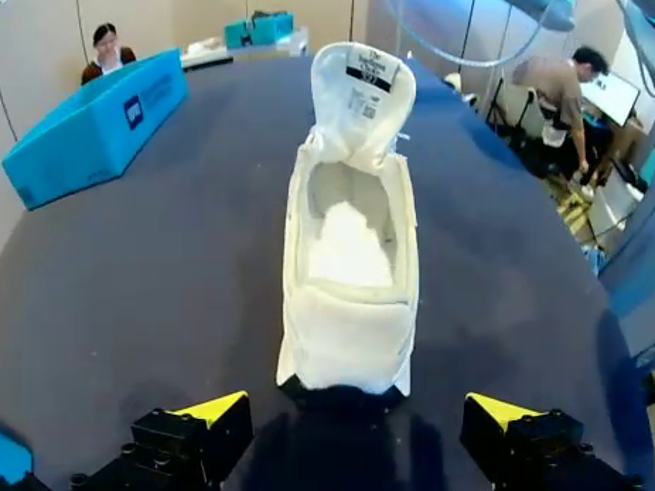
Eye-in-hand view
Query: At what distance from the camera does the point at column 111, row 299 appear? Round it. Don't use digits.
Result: twenty-five centimetres
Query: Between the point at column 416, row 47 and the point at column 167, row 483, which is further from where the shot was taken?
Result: the point at column 416, row 47
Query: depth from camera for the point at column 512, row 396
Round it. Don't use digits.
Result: eighteen centimetres
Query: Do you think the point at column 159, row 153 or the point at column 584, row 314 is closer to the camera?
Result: the point at column 584, row 314
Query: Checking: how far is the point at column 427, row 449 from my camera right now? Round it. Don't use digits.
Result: sixteen centimetres
